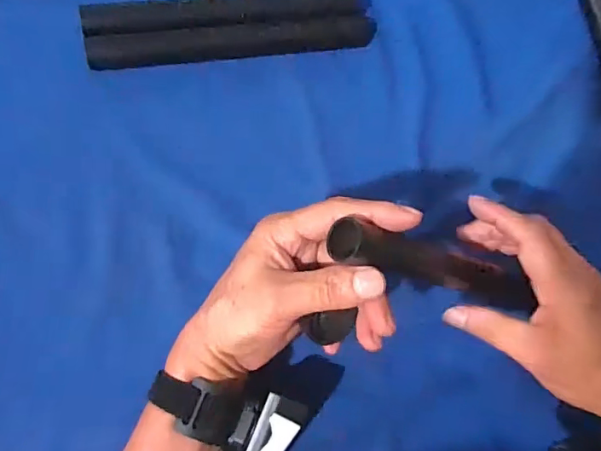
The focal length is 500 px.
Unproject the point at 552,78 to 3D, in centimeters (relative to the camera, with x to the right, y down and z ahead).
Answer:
(22.1, -12.8, 48.0)

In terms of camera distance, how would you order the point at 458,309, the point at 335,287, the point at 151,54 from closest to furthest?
the point at 335,287, the point at 458,309, the point at 151,54

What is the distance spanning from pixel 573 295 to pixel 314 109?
0.783 feet

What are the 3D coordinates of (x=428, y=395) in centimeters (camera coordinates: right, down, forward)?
(9.8, 13.3, 39.2)

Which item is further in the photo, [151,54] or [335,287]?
[151,54]

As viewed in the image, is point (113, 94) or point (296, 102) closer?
point (113, 94)

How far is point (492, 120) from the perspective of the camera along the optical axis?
18.13 inches

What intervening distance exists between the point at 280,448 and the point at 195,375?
0.079 m

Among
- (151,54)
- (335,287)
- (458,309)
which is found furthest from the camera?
(151,54)

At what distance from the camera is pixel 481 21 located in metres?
0.487

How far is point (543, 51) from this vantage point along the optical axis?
487mm

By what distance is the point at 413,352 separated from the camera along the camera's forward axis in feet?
1.297

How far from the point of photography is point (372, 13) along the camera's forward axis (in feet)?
1.499

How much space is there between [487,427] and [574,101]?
0.968ft

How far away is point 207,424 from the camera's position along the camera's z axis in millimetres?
300

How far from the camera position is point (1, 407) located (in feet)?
1.056

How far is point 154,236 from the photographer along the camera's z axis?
375 mm

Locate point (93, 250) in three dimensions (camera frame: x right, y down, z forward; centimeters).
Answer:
(-15.6, 1.9, 36.1)

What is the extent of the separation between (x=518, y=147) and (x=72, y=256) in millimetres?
380

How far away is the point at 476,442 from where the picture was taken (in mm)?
393

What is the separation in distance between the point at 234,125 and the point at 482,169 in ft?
0.696

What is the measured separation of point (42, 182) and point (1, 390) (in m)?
0.155
